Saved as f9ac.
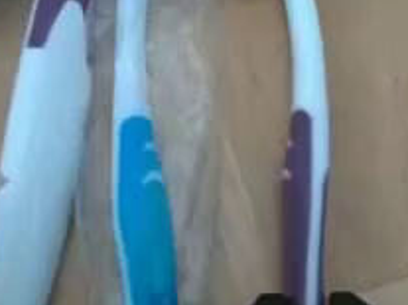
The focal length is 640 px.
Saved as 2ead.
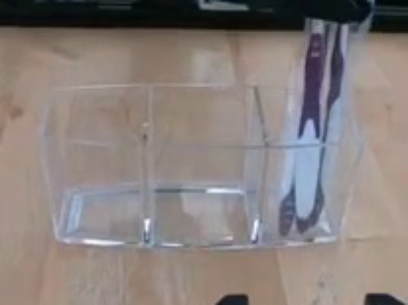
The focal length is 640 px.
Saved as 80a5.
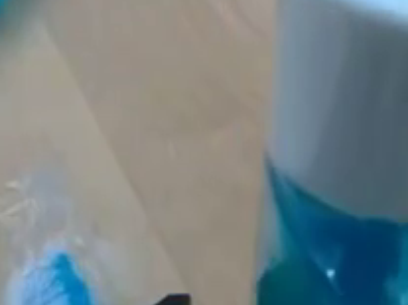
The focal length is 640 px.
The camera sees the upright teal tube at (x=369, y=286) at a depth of 59 millimetres.
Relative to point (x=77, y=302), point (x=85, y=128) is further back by 44 millimetres.
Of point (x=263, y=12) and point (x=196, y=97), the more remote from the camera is point (x=263, y=12).
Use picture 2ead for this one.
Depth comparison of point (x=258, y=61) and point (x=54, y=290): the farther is point (x=258, y=61).
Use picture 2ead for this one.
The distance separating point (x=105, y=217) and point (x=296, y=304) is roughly 137 millimetres.
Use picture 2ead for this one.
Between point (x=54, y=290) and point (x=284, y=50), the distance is 349 millimetres.
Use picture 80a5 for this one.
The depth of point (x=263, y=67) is 172 millimetres.
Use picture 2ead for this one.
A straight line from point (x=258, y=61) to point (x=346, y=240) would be 242 millimetres long.
